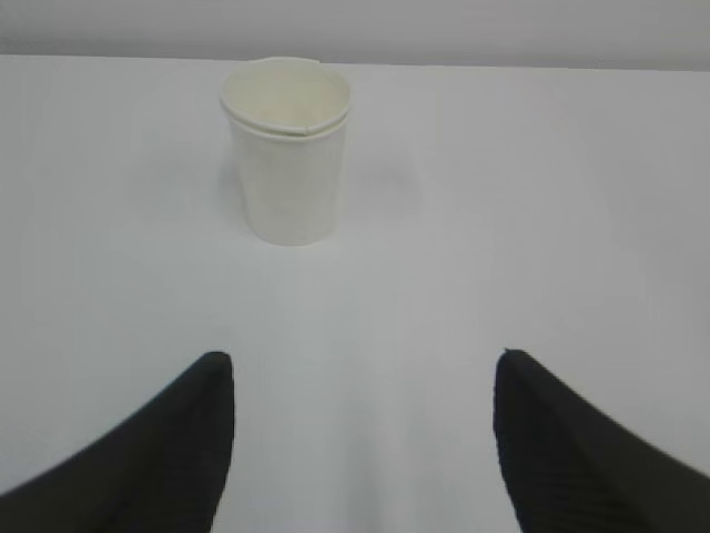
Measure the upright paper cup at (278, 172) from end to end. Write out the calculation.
Actual span ≈ 10.5 cm
Opposite edges: (272, 242), (289, 57)
Span in pixels = √((289 − 272)² + (242 − 57)²) = 186 px
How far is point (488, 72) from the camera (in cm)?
50.1
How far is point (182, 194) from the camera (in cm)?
35.0
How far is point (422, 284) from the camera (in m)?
0.306
